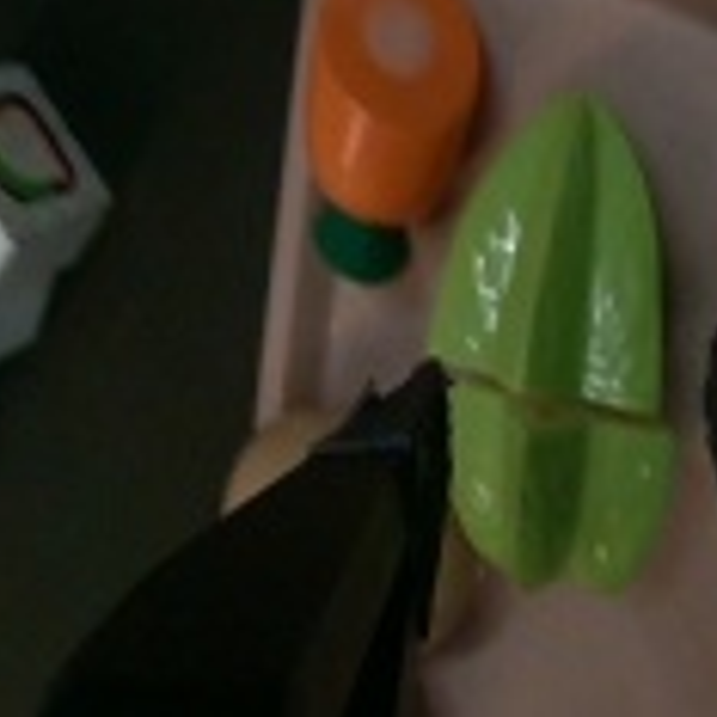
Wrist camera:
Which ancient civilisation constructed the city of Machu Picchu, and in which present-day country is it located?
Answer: Machu Picchu was constructed by the Inca civilisation in present-day Peru.
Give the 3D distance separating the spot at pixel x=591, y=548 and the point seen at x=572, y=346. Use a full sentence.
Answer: The distance of the spot at pixel x=591, y=548 from the point seen at x=572, y=346 is about 3.9 cm.
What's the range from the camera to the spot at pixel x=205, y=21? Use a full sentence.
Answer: The z-distance from the camera to the spot at pixel x=205, y=21 is 30.6 cm.
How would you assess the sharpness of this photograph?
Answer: The photograph is rather blurry, with soft edges and little fine detail.
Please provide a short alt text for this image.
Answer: Robot gripper beside toy-like produce on a pale surface
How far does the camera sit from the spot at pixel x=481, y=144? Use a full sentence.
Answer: From where the picture was taken, the spot at pixel x=481, y=144 is about 25.8 cm away.
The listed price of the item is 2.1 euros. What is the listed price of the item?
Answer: The listed price of the item is 2.1 euros.
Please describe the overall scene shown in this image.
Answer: A dark gripper reaches in from the lower left towards a glossy green toy-like item that has a seam across it. An orange piece with a dark green end lies nearby on a pale pinkish tray or board. The background on the left is dark, with part of a pale object visible at the edge.
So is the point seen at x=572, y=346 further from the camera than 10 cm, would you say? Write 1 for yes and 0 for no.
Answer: 1
